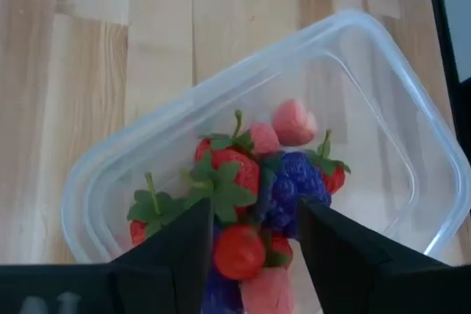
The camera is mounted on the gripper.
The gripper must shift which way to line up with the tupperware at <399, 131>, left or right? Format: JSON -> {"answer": "right"}
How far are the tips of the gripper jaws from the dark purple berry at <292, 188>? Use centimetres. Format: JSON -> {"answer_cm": 4.9}
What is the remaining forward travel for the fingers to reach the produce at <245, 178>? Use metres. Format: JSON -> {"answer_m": 0.031}
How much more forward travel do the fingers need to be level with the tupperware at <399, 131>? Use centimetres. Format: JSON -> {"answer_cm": 15.4}
